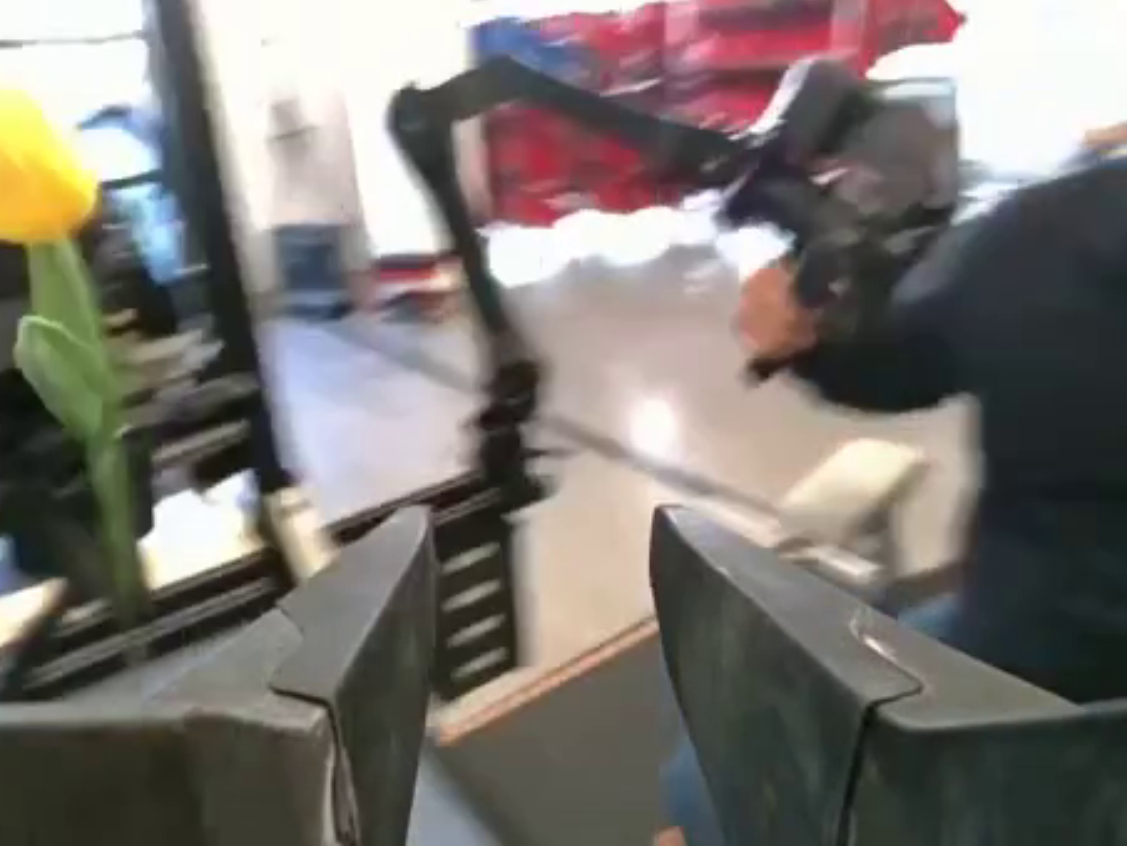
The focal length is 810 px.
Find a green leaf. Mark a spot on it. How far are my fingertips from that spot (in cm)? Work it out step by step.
Where the fingertips would meet: at (543, 547), depth: about 11.0 cm
Green leaf: at (65, 371), depth: about 33.3 cm
Ahead = object depth - fingertip depth = 33.3 - 11.0 = 22.3 cm
Right of the fingertips: about -17.7 cm
Down from the fingertips: about -3.3 cm
Distance = sqrt(ahead^2 + right^2 + down^2) = sqrt(22.3^2 + (-17.7)^2 + (-3.3)^2) = 28.7 cm
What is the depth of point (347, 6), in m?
3.949
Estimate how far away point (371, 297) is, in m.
4.386
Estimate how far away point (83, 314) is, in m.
0.327
